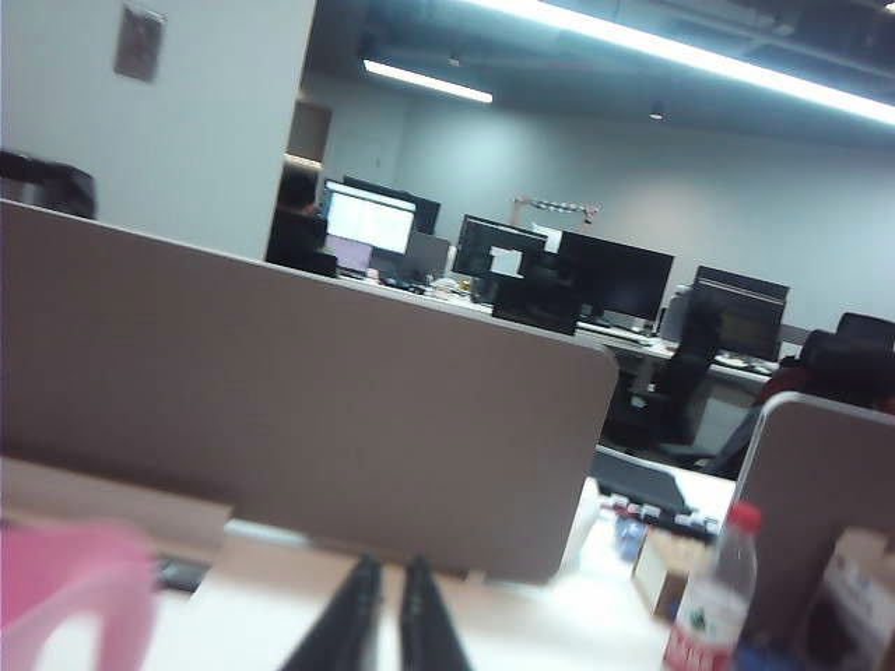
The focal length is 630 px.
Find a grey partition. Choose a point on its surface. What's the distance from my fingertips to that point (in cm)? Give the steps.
Where the fingertips would meet: pixel (396, 581), depth ≈ 9.6 cm
Grey partition: pixel (281, 406), depth ≈ 78.6 cm
Forward = object depth - fingertip depth = 78.6 - 9.6 = 69.0 cm
Right of the fingertips ≈ -20.6 cm
Down from the fingertips ≈ 5.3 cm
Distance = √(forward² + right² + down²) = √(69.0² + (-20.6)² + 5.3²) = 72.2 cm
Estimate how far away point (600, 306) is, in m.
3.71
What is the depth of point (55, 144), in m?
1.88
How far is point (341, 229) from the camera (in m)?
3.79
